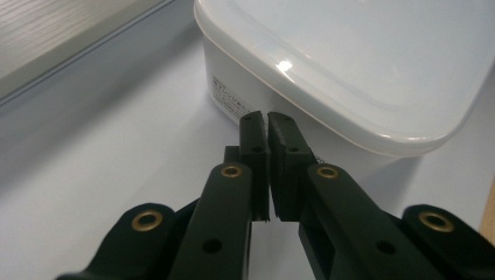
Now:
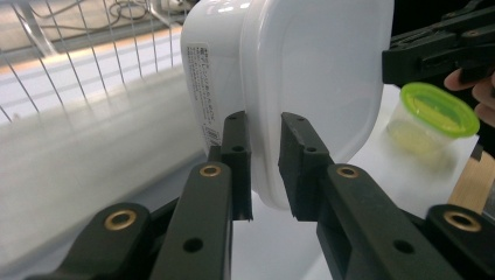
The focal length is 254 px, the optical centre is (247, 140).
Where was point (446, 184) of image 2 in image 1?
out of view
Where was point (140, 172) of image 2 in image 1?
[69, 20]
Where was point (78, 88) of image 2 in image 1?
out of view
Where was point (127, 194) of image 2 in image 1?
[52, 53]
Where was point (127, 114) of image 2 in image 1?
out of view
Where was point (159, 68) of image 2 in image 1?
out of view
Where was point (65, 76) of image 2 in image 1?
out of view
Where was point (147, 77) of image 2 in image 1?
out of view
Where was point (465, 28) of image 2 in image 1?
out of view
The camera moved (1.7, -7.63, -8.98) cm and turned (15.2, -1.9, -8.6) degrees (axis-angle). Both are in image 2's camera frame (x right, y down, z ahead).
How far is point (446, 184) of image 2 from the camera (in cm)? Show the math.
In image 1: out of view, so can't triangulate
Depth ~ 34.2 cm
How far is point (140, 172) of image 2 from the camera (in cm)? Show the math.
In image 1: (69, 20)
Lens distortion: small
Without the rotation = (69, 20) rotated by (-15.2, 1.9, 8.6) degrees = (110, 75)
Disparity in y = 75 - 172 = -97 px
Pixels from centre = 75 - 140 = -65 px
Depth = (focal length * move down - pixels from centre * move ahead) / disparity = (254 * (-7.63) - (-65) * (-8.98)) / (-97) = (-1938.02 - 583.7) / (-97) = -2521.72 / (-97) = 26.0 cm
